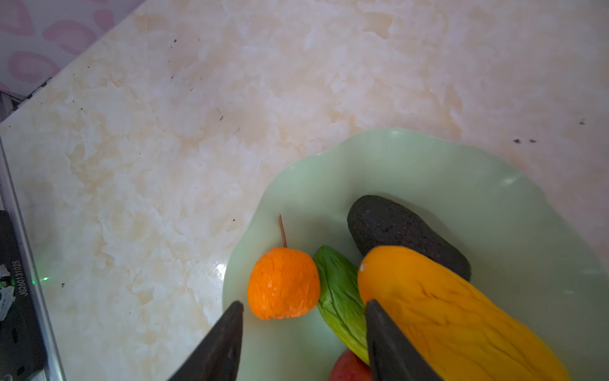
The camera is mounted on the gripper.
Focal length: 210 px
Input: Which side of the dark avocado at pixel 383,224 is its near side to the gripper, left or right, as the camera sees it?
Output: Left.
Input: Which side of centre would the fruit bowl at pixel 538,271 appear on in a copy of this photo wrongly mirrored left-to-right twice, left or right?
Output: Right.
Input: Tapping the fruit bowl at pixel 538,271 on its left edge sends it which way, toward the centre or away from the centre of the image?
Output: Away from the centre.
